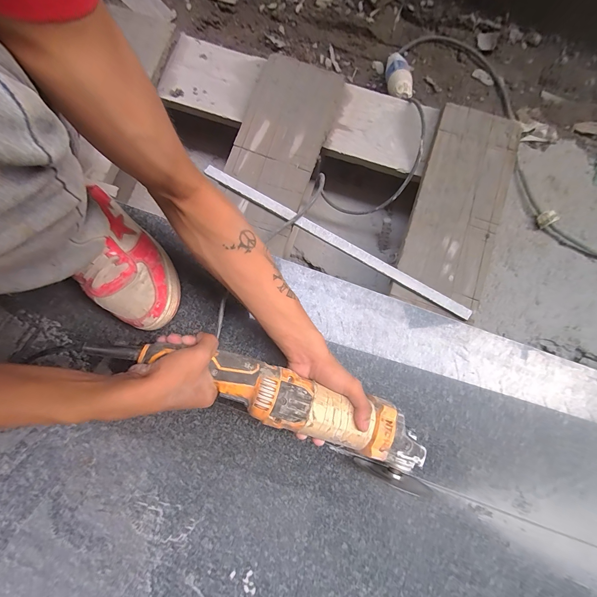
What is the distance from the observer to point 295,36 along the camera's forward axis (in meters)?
0.76

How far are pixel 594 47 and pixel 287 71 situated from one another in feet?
2.73

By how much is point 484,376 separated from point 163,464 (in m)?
0.49

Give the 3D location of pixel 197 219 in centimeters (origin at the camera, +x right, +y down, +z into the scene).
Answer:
(-10.6, -8.3, 32.2)

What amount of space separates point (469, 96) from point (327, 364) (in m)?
0.78

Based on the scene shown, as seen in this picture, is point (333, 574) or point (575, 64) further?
point (575, 64)

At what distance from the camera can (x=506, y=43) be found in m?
0.78

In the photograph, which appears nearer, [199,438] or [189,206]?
[189,206]

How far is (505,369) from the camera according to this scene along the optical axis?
466mm

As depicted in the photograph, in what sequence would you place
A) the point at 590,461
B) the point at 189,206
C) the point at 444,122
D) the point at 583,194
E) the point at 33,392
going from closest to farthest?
the point at 33,392 → the point at 189,206 → the point at 590,461 → the point at 444,122 → the point at 583,194

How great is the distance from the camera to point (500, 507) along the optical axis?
0.43 metres

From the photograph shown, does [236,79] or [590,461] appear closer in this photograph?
[590,461]

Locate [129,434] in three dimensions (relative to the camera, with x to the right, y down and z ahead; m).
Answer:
(-0.242, 0.194, 0.434)

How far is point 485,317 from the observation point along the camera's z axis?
647 millimetres

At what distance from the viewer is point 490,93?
2.463 ft

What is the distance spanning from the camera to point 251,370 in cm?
35.3

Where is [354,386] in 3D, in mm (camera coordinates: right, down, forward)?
(67, 105, 366)

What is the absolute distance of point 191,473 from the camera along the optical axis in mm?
427

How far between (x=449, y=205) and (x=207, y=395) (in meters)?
0.48

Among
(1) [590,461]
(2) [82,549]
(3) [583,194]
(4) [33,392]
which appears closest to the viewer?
(4) [33,392]

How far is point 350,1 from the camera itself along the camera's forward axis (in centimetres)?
77.5

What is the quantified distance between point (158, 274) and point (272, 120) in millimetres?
343

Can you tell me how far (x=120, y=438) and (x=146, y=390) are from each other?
8.75 inches
